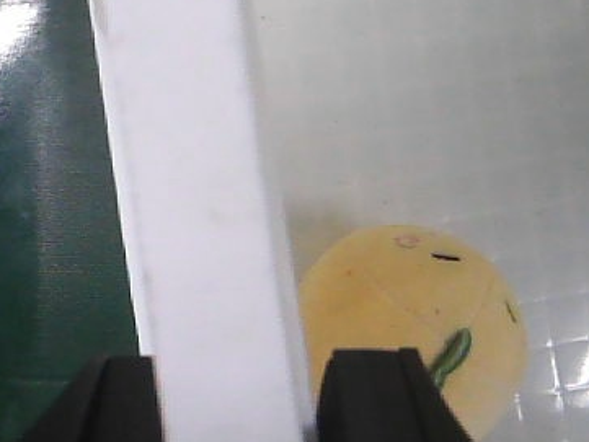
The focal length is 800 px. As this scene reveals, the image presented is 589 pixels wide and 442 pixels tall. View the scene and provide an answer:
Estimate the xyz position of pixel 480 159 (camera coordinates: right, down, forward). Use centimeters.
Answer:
(7.5, -2.5, 33.4)

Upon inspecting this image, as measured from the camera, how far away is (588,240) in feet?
1.122

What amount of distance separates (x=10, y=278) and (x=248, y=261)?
266 millimetres

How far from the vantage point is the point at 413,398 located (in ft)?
0.313

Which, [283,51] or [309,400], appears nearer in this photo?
[309,400]

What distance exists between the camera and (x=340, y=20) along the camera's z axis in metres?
0.326

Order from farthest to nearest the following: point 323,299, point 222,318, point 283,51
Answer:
point 283,51, point 323,299, point 222,318

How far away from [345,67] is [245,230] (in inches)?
9.73

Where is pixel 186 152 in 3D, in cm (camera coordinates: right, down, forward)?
(-1.2, -0.7, 8.7)

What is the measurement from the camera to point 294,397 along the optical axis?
0.284 ft

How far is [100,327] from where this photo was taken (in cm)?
32.9

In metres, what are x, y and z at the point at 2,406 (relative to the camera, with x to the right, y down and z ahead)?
(-0.117, 0.075, 0.320)

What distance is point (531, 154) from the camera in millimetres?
338

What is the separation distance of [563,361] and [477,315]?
108 mm

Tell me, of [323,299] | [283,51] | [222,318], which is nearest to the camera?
[222,318]

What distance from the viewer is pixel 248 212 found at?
0.088 meters

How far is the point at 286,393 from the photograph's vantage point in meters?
0.086

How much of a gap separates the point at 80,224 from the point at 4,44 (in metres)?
0.085

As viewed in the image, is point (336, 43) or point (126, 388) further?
point (336, 43)

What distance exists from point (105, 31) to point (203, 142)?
1.6cm

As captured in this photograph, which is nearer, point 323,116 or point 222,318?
point 222,318

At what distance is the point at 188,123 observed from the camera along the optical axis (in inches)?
3.46

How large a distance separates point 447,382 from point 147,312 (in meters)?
0.169
